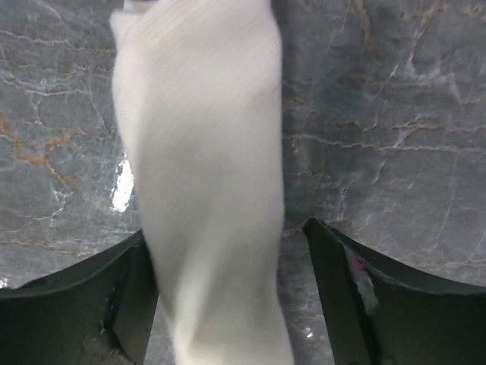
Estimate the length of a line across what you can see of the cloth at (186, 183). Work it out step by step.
Real span ≈ 6.2 cm
Opposite edges: (135, 185), (282, 180)
Span in the image = √((282 - 135)² + (185 - 180)²) = 147 px
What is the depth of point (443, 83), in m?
0.127
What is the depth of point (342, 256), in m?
0.101
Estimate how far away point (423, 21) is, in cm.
11.9
